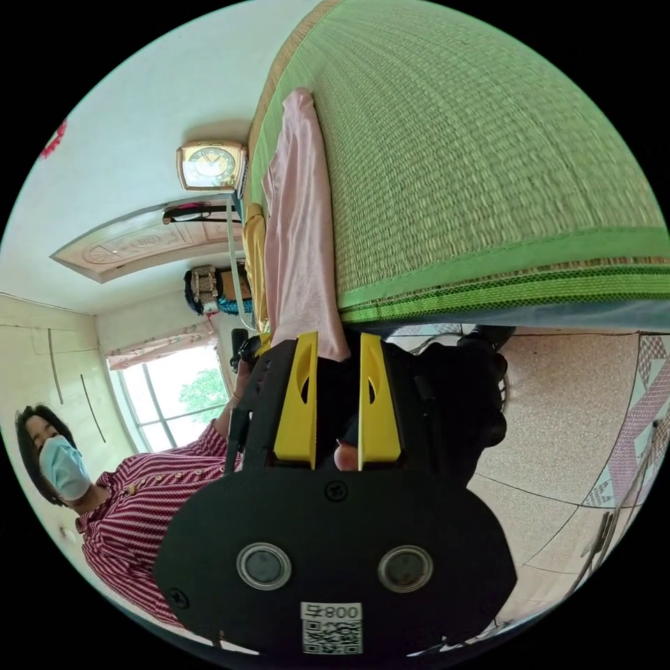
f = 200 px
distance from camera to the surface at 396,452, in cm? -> around 6.1 cm
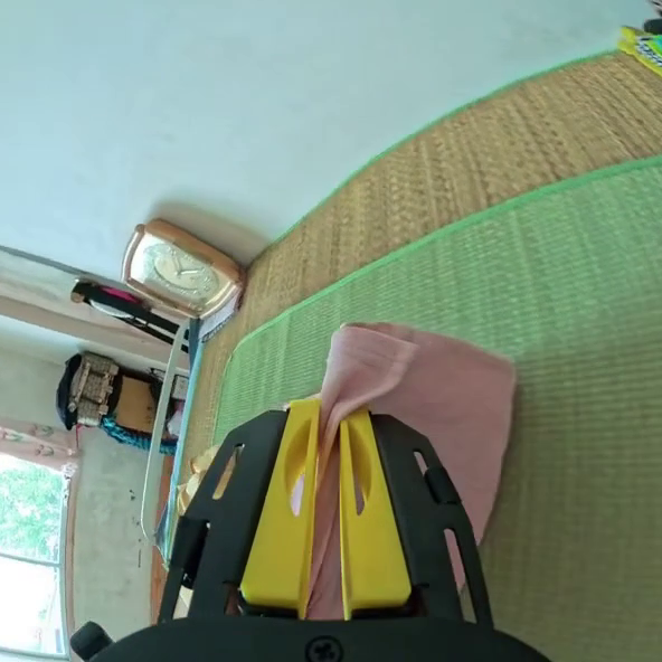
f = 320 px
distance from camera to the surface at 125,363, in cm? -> around 264.0 cm
